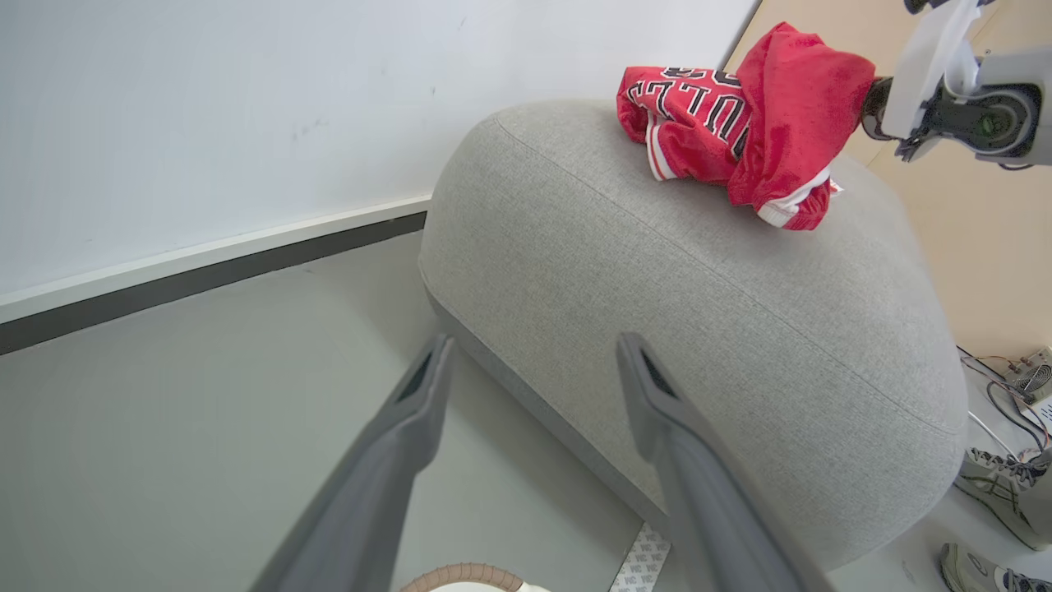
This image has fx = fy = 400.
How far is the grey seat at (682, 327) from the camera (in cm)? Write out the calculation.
Real size ≈ 53.1 cm
Edges: (420, 265), (964, 394)
Size in the image = √((964 − 420)² + (394 − 265)²) = 559 px
Depth = focal length × real size / size in the image = 400 × 53.1 / 559 = 38.0 cm
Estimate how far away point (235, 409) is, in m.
0.422
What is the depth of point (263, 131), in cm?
44.5
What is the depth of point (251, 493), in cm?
37.4
